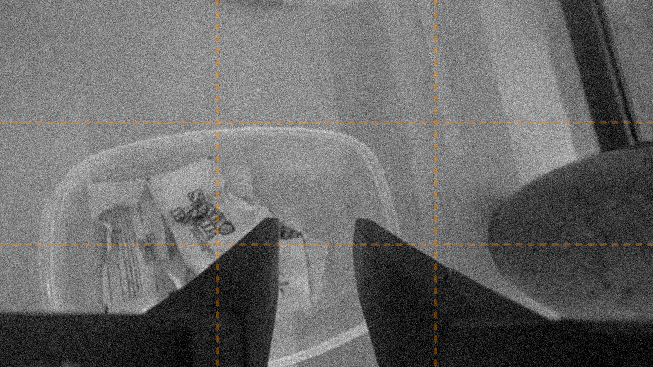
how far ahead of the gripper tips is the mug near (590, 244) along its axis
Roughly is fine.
~6 centimeters.
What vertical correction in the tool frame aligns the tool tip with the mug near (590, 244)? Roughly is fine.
4 centimeters down.
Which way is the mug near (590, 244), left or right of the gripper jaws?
Right.
